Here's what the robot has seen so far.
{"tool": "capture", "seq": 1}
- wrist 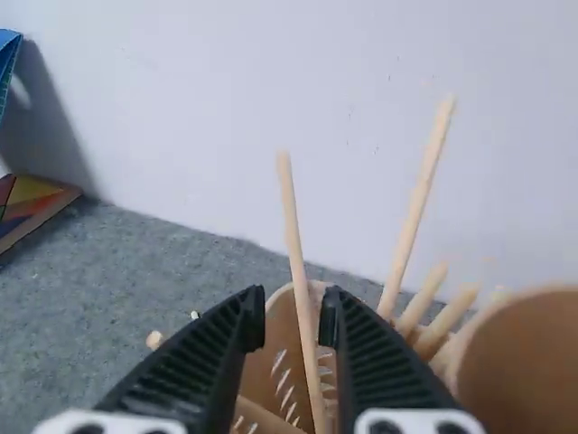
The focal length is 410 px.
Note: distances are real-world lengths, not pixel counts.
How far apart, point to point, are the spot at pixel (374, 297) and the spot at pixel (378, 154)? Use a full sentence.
A straight line from the spot at pixel (374, 297) to the spot at pixel (378, 154) would be 5.2 in long.
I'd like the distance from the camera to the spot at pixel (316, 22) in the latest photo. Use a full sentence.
The spot at pixel (316, 22) in the latest photo sits 10.4 in from the camera.
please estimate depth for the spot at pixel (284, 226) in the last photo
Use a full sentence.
The spot at pixel (284, 226) in the last photo has a depth from the camera of 15.0 in.
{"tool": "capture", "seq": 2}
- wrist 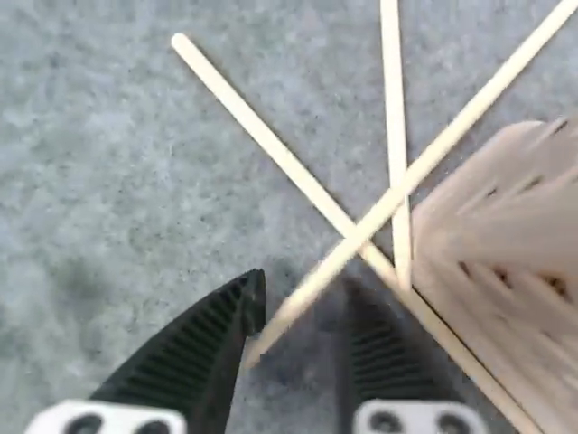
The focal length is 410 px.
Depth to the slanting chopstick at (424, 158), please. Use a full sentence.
The z-distance from the camera to the slanting chopstick at (424, 158) is 5.3 in.
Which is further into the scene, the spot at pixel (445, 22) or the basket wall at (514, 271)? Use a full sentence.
Of the two, the spot at pixel (445, 22) and the basket wall at (514, 271), the farther is the spot at pixel (445, 22).
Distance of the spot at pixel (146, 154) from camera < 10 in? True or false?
true
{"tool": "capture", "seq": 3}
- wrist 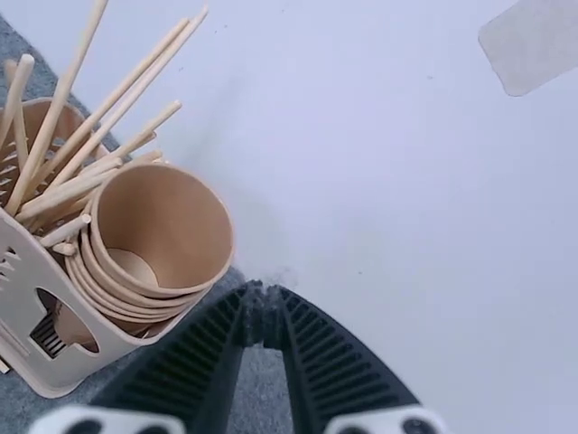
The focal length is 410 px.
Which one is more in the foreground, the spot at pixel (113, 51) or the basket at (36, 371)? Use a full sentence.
Of the spot at pixel (113, 51) and the basket at (36, 371), the camera is closer to the basket at (36, 371).
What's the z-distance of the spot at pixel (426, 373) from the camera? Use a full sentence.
From the viewpoint of this photo, the spot at pixel (426, 373) is 18.4 in away.
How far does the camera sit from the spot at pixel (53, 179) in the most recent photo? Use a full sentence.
The camera is separated from the spot at pixel (53, 179) in the most recent photo by 10.0 in.
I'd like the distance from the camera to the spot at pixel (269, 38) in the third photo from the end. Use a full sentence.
In camera coordinates, the spot at pixel (269, 38) in the third photo from the end has a depth of 11.2 in.
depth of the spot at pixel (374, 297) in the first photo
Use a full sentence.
The camera sees the spot at pixel (374, 297) in the first photo at a depth of 14.2 in.
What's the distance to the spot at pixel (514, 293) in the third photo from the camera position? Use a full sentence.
The camera sees the spot at pixel (514, 293) in the third photo at a depth of 15.1 in.
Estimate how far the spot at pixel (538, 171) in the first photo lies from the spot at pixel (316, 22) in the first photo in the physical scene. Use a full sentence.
The 3D distance between the spot at pixel (316, 22) in the first photo and the spot at pixel (538, 171) in the first photo comes to 6.8 in.
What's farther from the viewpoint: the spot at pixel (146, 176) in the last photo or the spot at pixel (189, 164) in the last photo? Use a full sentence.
Between the spot at pixel (189, 164) in the last photo and the spot at pixel (146, 176) in the last photo, the one that lies farther from the camera is the spot at pixel (189, 164) in the last photo.
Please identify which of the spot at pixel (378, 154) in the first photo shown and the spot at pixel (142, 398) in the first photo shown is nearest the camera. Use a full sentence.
Checking the spot at pixel (378, 154) in the first photo shown against the spot at pixel (142, 398) in the first photo shown, the one with less depth is the spot at pixel (142, 398) in the first photo shown.
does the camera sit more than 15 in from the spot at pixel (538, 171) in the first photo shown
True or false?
false
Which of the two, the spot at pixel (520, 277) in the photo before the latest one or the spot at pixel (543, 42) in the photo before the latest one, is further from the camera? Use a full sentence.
Out of the spot at pixel (520, 277) in the photo before the latest one and the spot at pixel (543, 42) in the photo before the latest one, the one further from the camera is the spot at pixel (543, 42) in the photo before the latest one.
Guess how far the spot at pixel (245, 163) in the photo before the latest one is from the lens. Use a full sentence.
The camera sees the spot at pixel (245, 163) in the photo before the latest one at a depth of 5.2 in.
